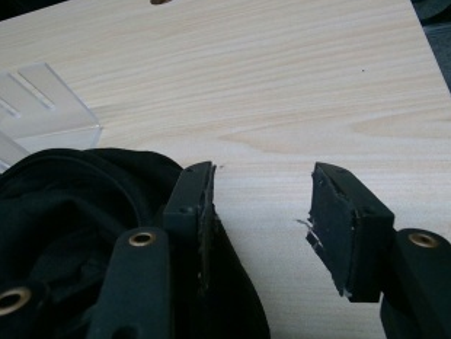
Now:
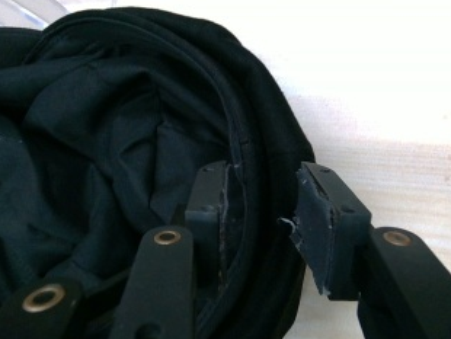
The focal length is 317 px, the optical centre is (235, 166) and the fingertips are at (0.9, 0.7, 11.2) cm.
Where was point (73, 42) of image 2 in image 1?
[29, 183]
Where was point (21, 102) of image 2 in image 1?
out of view
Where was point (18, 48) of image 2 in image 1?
out of view
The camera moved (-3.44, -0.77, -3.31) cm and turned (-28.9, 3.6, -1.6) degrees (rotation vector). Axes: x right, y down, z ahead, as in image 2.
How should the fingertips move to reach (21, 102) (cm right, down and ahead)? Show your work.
Same point in image 1: out of view, so can't triangulate
Estimated depth ~ 18.1 cm
Right of the camera = (x - centre x) * depth / focal length = (21 - 235) * 18.1 / 317 = -12.2 cm
Down from the camera = (y - centre y) * depth / focal length = (102 - 166) * 18.1 / 317 = -3.7 cm
Offset = (right, down, depth) - fingertips = (-12.2, -3.7, 18.1) - (0.9, 0.7, 11.2) = (-13.1, -4.4, 6.9) cm
Between the fingers? no
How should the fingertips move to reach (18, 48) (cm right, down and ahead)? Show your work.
Same point in image 1: out of view, so can't triangulate
Estimated depth ~ 19.3 cm
Right of the camera = (x - centre x) * depth / focal length = (18 - 235) * 19.3 / 317 = -13.2 cm
Down from the camera = (y - centre y) * depth / focal length = (48 - 166) * 19.3 / 317 = -7.2 cm
Offset = (right, down, depth) - fingertips = (-13.2, -7.2, 19.3) - (0.9, 0.7, 11.2) = (-14.1, -7.9, 8.1) cm
Between the fingers? no
